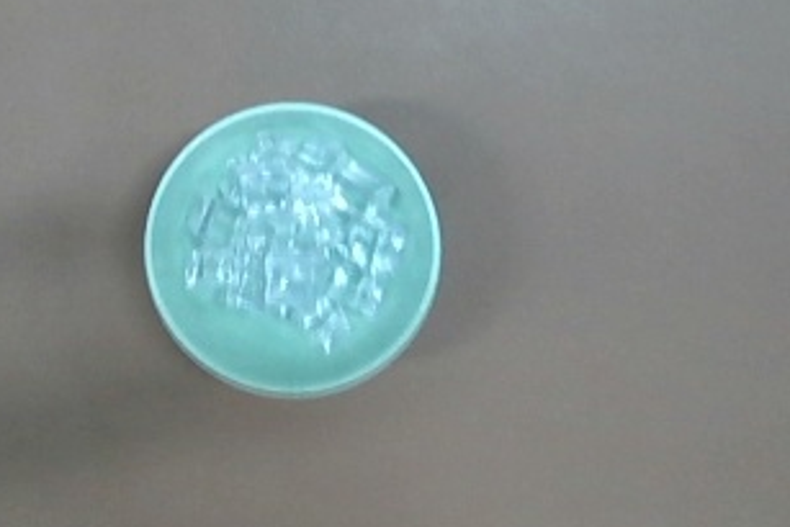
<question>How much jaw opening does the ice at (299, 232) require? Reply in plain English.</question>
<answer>Best guess: 3.7 in.</answer>
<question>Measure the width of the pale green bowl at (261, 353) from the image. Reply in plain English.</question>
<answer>About 5.3 in across.</answer>
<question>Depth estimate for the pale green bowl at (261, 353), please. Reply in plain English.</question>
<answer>Roughly 18.9 in from the viewpoint.</answer>
